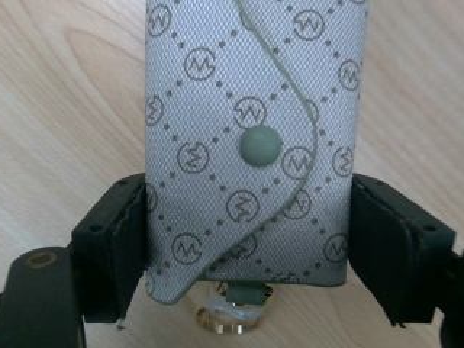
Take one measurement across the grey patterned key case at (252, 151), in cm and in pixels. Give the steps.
True span ≈ 5.5 cm
Edges: (147, 151), (353, 151)
Span in pixels = 353 - 147 = 206 px
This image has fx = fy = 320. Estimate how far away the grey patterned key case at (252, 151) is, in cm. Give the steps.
Depth = focal length * true span / span in pixels = 320 * 5.5 / 206 = 8.5 cm
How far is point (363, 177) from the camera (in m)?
0.091
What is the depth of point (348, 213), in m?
0.088
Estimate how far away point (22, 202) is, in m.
0.129
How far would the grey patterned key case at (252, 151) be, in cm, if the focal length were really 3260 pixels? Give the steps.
Depth = focal length * true span / span in pixels = 3260 * 5.5 / 206 = 87.0 cm
